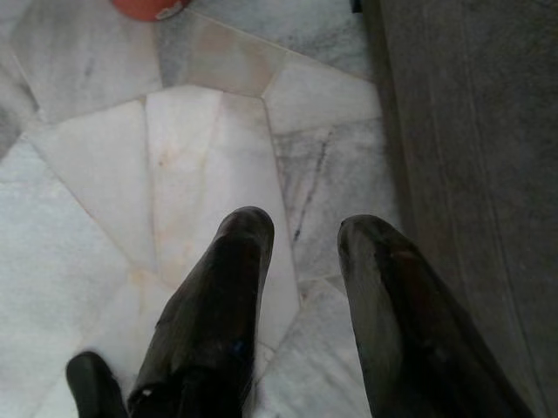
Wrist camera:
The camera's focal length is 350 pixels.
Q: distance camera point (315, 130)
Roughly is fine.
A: approx. 70cm
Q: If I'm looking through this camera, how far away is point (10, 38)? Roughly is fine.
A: approx. 70cm
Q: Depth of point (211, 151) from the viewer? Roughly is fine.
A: approx. 69cm
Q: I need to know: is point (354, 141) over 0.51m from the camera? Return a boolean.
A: true
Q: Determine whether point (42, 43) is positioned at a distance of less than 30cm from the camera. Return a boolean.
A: false
